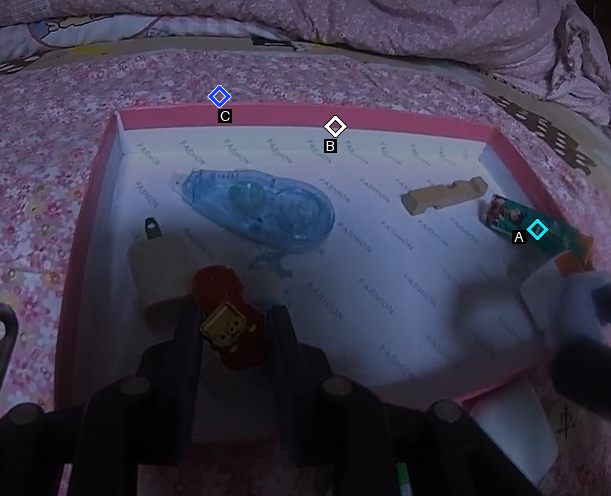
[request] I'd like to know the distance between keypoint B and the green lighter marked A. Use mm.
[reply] 151
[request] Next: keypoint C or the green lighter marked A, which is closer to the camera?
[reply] green lighter marked A
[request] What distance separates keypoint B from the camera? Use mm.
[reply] 231
